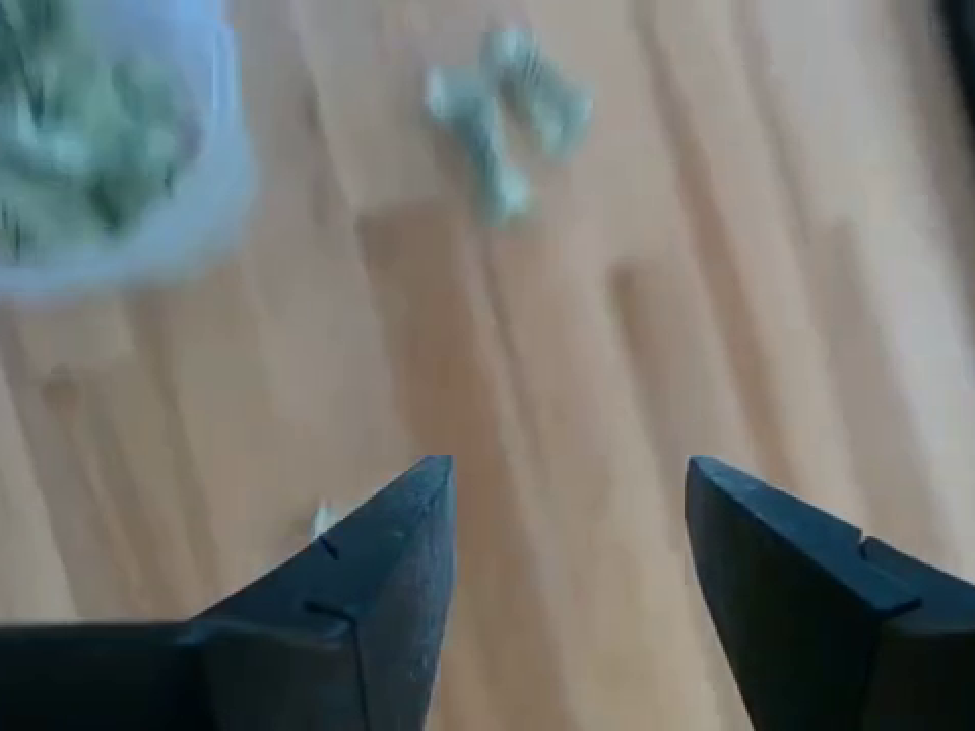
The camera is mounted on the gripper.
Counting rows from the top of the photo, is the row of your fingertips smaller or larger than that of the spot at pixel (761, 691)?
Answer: smaller
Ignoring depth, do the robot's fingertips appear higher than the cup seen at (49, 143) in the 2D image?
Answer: no
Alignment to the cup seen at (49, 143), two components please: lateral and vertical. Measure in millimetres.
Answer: left by 181, then up by 49
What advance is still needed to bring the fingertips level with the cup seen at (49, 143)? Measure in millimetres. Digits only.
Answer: 153
